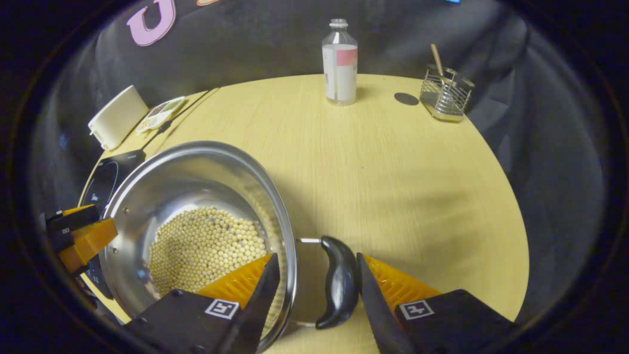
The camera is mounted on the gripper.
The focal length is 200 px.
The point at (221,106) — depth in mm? 394
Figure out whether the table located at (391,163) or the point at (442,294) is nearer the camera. point at (442,294)
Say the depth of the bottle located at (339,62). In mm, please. 260
